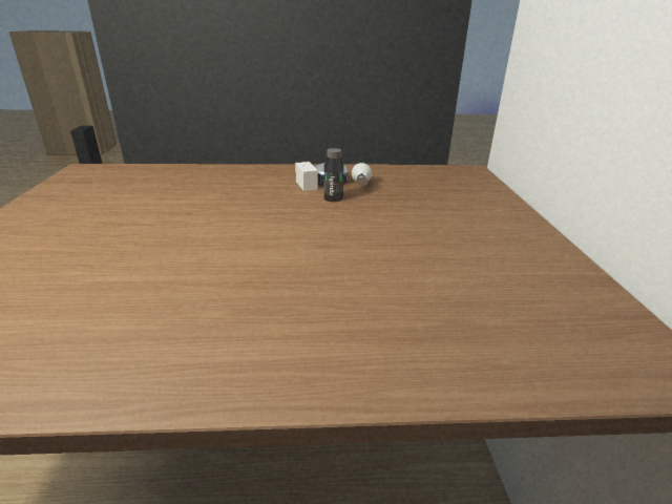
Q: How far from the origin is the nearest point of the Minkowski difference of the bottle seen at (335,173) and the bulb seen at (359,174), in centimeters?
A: 5.1 centimetres
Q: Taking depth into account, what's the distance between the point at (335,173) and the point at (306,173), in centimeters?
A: 9.7 centimetres
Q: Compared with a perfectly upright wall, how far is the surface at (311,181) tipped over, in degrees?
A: 0 degrees
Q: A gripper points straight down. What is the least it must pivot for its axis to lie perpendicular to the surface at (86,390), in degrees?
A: 0 degrees
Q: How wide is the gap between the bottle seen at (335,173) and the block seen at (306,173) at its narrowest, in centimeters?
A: 4.4 centimetres
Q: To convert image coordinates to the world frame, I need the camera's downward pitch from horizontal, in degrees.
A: 29 degrees
